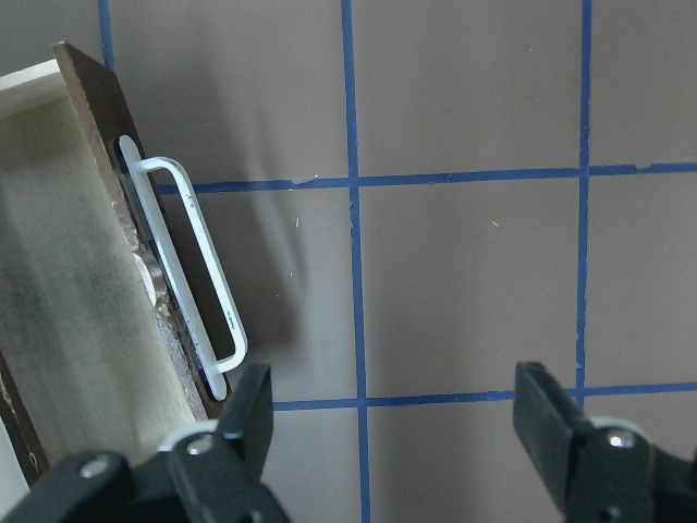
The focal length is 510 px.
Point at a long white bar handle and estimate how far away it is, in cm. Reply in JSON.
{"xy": [138, 168], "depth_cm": 36.1}
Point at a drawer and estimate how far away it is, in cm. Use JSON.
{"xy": [100, 367], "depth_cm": 41.3}
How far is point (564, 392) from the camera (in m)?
0.13
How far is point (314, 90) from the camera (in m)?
0.51
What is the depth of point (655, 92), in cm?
51.3
